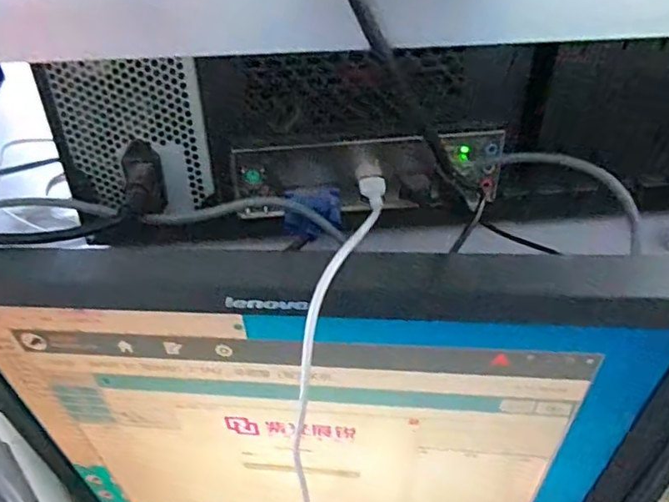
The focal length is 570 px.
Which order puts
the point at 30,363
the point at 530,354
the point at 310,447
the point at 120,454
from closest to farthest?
1. the point at 530,354
2. the point at 30,363
3. the point at 310,447
4. the point at 120,454

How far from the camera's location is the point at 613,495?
12.76 inches

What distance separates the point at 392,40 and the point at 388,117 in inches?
5.38

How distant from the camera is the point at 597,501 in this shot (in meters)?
0.330

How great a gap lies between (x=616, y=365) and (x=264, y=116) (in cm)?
21.6

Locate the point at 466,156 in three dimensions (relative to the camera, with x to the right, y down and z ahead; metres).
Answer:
(0.075, -0.053, 0.351)

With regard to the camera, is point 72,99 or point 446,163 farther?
point 446,163

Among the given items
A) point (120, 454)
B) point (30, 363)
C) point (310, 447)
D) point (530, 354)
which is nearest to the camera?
point (530, 354)

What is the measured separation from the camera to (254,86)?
0.316 m

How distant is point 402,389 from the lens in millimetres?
278

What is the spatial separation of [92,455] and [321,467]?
0.160 metres

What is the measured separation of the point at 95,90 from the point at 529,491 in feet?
1.111

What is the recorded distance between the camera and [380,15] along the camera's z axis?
0.626 ft

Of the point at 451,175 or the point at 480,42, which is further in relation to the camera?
the point at 451,175

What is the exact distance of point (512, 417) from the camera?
0.289 metres

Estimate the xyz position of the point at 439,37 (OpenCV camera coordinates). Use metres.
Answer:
(0.032, -0.066, 0.196)

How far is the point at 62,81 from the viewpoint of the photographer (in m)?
0.305

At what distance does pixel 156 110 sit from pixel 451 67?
162 mm

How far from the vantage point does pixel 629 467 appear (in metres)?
0.306

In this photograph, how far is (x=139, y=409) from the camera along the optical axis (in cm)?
31.3

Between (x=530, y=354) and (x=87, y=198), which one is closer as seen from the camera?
(x=530, y=354)

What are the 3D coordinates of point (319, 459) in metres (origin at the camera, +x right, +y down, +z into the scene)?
(-0.010, 0.128, 0.334)

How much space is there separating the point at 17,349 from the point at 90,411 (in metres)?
0.062
